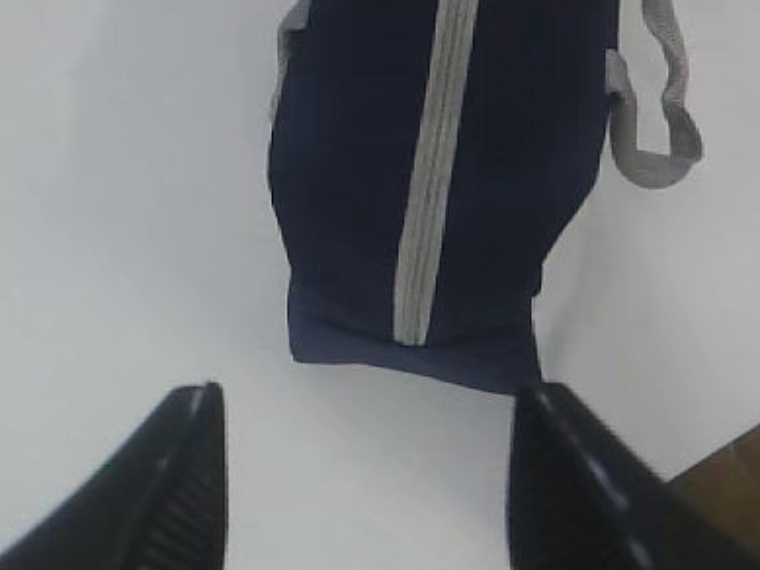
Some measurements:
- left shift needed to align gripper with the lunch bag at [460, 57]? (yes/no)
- No.
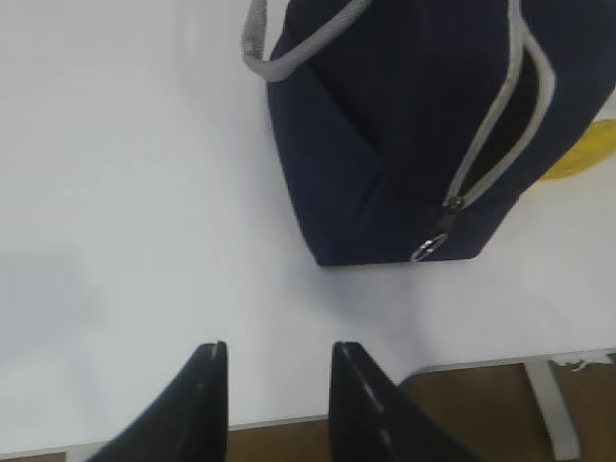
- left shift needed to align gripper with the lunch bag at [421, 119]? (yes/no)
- No.
